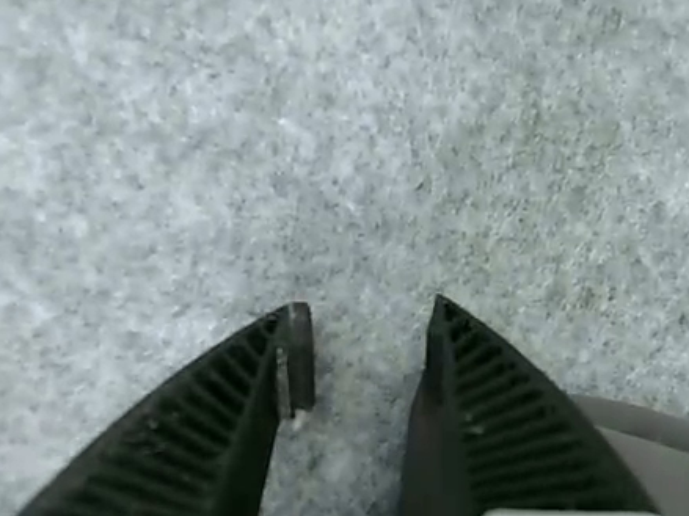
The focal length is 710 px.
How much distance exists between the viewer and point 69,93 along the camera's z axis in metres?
0.123

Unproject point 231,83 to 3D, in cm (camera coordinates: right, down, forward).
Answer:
(-2.0, -3.1, 12.7)

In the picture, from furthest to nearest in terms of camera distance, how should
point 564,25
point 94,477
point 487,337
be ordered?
point 564,25
point 487,337
point 94,477

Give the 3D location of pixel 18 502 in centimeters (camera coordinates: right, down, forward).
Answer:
(-5.7, 4.2, 12.7)

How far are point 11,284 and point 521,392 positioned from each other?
8.5 centimetres

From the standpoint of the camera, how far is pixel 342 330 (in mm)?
137

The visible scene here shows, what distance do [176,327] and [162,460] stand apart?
0.130 ft

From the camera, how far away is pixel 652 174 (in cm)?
15.1

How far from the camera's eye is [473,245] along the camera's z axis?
0.143 m

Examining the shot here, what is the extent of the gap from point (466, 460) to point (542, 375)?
0.076 feet

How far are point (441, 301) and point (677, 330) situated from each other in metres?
0.061

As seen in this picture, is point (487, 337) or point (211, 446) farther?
point (487, 337)

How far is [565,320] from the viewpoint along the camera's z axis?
0.495 feet

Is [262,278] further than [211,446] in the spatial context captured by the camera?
Yes

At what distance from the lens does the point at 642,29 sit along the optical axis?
5.73 inches

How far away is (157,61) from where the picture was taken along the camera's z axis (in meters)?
0.125

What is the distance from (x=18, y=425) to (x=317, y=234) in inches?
2.42

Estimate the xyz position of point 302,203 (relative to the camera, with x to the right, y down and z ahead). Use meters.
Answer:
(-0.008, -0.010, 0.131)

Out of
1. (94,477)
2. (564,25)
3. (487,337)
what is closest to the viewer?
(94,477)

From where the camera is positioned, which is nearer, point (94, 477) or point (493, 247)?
point (94, 477)

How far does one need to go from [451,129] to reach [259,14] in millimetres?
42

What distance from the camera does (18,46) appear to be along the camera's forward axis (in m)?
0.121

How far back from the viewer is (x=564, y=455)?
92mm
